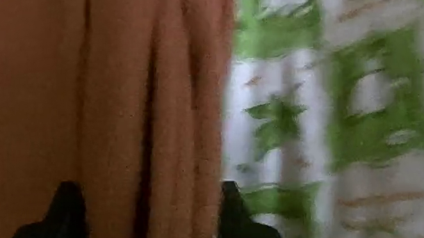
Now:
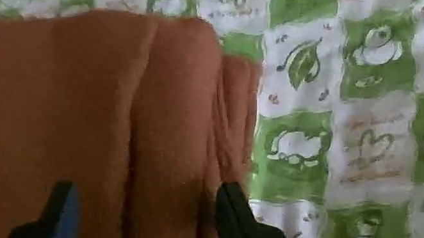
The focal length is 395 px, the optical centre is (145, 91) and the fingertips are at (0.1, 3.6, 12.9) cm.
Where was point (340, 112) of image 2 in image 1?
out of view
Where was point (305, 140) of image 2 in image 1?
out of view
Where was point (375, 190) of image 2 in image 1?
[378, 18]
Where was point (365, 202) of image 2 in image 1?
[369, 33]
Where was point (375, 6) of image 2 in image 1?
out of view
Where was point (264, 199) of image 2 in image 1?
[259, 57]
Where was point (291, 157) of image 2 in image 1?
[282, 8]
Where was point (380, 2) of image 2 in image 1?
out of view
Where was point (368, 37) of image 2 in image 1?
out of view
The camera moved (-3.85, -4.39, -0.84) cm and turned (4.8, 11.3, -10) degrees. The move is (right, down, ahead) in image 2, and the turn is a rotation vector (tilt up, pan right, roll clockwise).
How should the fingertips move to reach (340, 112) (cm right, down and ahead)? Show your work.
Same point in image 1: out of view, so can't triangulate
Estimated depth ~ 16.9 cm
Right of the camera ~ 9.2 cm
Down from the camera ~ 1.0 cm
From the fingertips = (right, down, depth) - fingertips = (9.2, 1.0, 16.9) - (0.1, 3.6, 12.9) = (9.1, -2.6, 4.0) cm
Between the fingers? no
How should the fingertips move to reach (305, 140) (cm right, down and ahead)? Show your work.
Same point in image 1: out of view, so can't triangulate
Estimated depth ~ 17.3 cm
Right of the camera ~ 7.5 cm
Down from the camera ~ 2.3 cm
From the fingertips = (right, down, depth) - fingertips = (7.5, 2.3, 17.3) - (0.1, 3.6, 12.9) = (7.4, -1.3, 4.4) cm
Between the fingers? no
